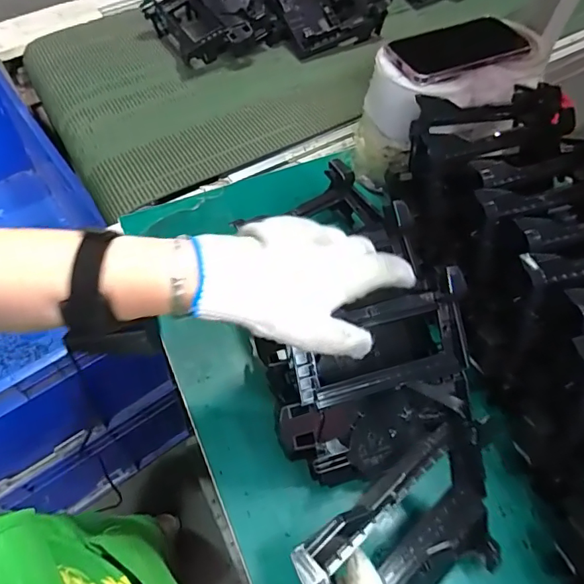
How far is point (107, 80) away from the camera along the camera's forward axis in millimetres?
819

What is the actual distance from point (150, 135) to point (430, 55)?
41.7 centimetres

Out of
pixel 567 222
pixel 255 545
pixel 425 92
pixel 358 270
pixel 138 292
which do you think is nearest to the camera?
pixel 138 292

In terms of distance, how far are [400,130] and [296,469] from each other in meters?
0.40

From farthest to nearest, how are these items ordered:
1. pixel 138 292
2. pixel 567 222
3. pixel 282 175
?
pixel 282 175
pixel 567 222
pixel 138 292

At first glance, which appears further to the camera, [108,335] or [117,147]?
[117,147]

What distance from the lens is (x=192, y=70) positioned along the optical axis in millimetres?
813

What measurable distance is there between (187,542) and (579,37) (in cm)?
133.1

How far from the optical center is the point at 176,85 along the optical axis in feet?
2.60

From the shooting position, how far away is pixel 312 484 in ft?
1.50

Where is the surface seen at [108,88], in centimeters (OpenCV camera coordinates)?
(-31.2, -34.6, 80.2)

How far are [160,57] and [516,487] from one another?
837 mm

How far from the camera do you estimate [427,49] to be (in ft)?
1.88

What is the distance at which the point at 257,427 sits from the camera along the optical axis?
1.598ft

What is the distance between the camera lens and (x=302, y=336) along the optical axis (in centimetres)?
34.5

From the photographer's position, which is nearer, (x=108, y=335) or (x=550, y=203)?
(x=108, y=335)

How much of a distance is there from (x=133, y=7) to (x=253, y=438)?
34.22 inches

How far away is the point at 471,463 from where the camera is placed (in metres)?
0.39

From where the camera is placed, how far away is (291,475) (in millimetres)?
463

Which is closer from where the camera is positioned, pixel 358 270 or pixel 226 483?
pixel 358 270

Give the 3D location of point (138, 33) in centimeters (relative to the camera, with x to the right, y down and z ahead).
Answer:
(-28.8, -48.3, 87.7)

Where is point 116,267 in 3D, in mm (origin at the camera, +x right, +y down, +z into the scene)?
(-119, -17, 324)

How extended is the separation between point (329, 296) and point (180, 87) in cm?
59.6
